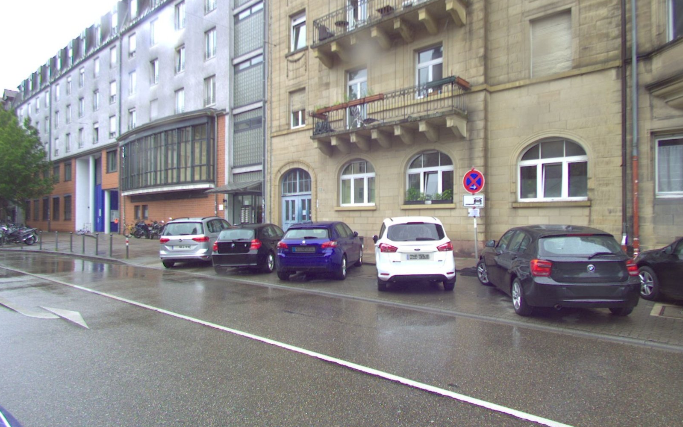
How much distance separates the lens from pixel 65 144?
42.5 m

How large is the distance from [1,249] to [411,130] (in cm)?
2368

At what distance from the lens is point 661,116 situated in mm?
10882

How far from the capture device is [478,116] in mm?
13752

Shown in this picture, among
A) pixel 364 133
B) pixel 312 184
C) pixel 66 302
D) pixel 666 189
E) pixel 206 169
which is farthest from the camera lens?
pixel 206 169

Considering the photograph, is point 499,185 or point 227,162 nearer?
point 499,185

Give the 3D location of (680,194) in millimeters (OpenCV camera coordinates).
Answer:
(8661, -480, 10828)

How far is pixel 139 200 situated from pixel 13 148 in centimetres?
1609

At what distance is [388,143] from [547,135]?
541 cm

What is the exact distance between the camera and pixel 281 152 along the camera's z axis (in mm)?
20770

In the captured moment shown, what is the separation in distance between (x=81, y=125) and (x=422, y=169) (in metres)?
36.9

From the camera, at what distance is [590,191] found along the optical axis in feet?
39.6

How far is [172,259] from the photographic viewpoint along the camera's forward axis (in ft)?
44.9

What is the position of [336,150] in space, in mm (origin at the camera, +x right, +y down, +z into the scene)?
(-223, -2568, 17826)

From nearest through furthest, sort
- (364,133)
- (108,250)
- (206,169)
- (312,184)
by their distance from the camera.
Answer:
1. (364,133)
2. (312,184)
3. (108,250)
4. (206,169)

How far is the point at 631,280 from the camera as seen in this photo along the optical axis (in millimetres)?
5992

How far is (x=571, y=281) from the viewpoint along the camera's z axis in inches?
244

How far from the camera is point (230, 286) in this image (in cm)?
1151

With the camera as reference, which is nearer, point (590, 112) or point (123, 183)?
point (590, 112)

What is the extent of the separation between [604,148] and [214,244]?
1121 centimetres

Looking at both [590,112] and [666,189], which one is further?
[590,112]

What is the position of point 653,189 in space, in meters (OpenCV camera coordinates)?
(8.09, -0.60, 10.98)

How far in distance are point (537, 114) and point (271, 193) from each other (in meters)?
12.7
